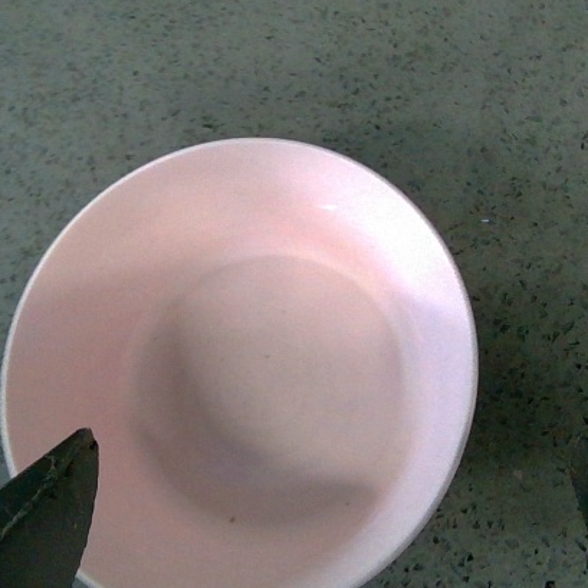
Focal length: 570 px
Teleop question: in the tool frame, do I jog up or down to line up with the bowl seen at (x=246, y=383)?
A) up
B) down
B
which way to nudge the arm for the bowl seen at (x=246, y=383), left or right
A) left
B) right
A
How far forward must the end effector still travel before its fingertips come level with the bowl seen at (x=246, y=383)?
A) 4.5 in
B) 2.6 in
B
